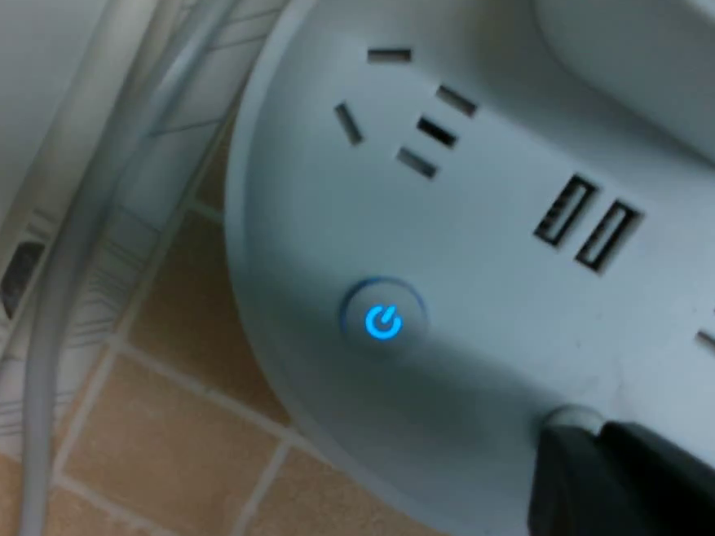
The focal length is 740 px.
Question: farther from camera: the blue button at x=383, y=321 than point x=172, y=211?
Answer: nope

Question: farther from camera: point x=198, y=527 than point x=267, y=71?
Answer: yep

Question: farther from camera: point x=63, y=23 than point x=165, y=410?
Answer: nope

